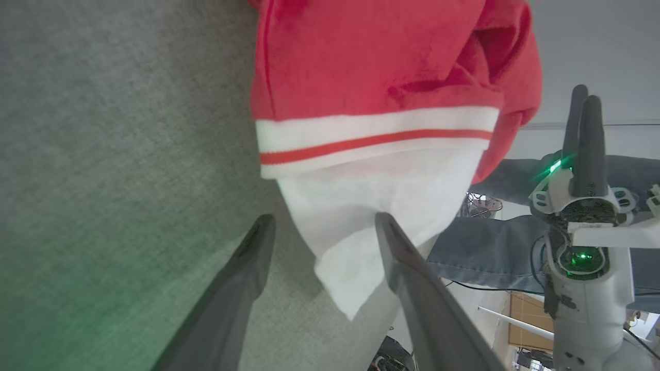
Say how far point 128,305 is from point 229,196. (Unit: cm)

~5.1 centimetres

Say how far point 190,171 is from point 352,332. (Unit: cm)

~18.0 centimetres

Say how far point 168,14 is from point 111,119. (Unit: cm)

~4.0 centimetres

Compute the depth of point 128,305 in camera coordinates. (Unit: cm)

~8.5 centimetres

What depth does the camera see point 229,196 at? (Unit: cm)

~10.7 centimetres

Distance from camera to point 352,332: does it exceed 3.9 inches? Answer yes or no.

Yes

